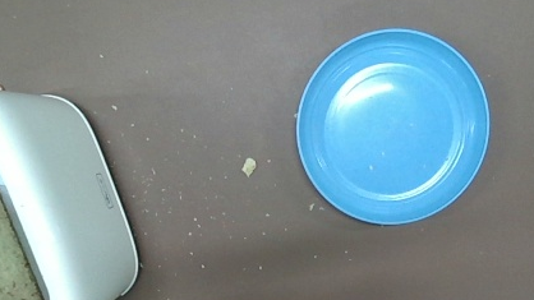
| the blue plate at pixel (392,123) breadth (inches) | 7.8 |
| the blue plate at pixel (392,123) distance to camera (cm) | 52.0 |
